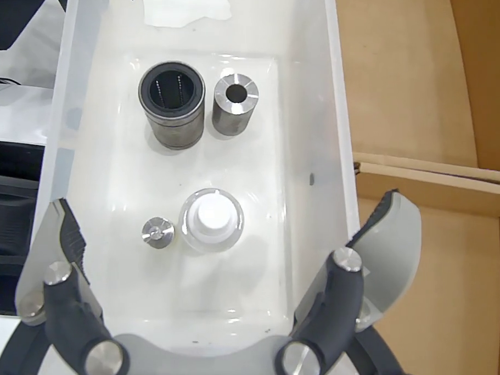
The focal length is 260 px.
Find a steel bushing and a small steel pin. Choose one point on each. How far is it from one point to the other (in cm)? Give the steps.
Steel bushing: pixel (235, 104), depth ≈ 22.2 cm
Small steel pin: pixel (158, 233), depth ≈ 21.9 cm
Gap in the image plane ≈ 12.6 cm
Depth gap = 22.2 - 21.9 = 0.3 cm
Straight-line distance = √(gap in the image plane² + depth gap²) = √(12.6² + 0.3²) = 12.6 cm
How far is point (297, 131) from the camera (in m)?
0.25
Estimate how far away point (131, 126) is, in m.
0.27
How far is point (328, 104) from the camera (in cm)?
18.7
